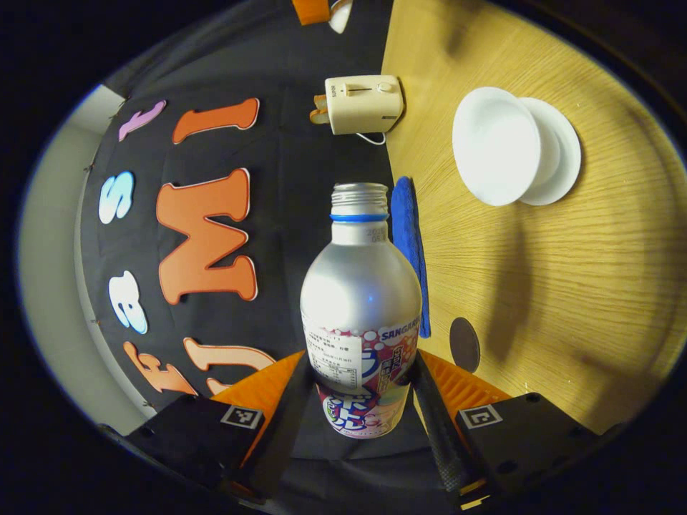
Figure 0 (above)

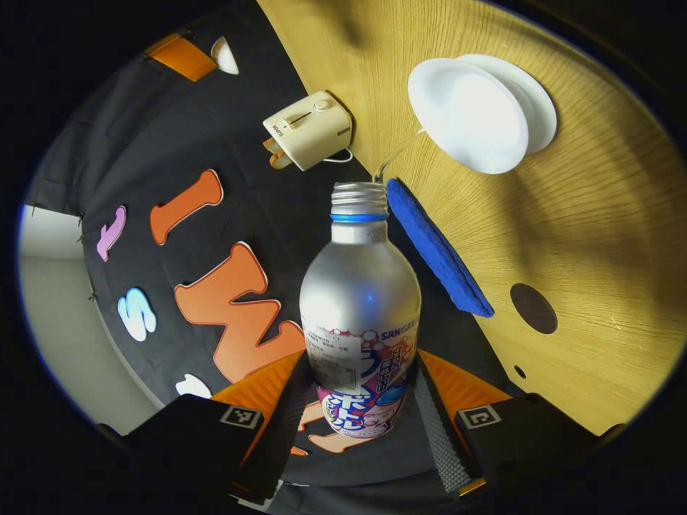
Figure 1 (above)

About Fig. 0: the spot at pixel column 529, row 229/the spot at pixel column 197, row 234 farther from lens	the spot at pixel column 197, row 234
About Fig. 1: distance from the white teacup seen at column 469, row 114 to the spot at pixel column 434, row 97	0.031 m
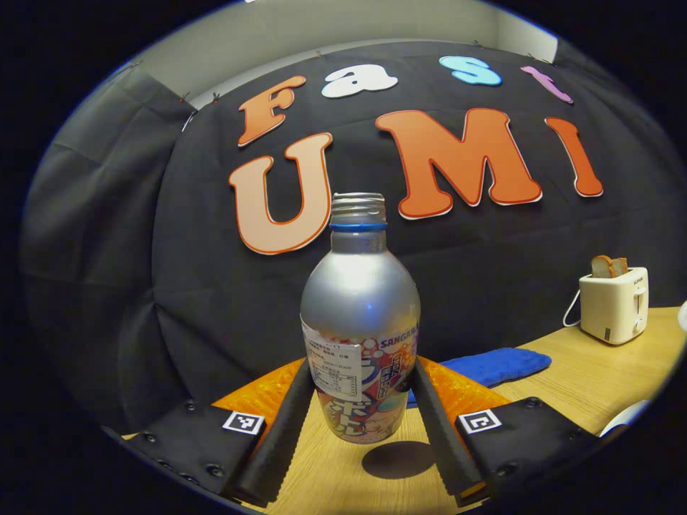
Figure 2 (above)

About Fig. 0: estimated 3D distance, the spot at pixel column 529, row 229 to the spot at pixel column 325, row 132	0.611 m
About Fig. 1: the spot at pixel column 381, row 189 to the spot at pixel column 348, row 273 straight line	0.048 m
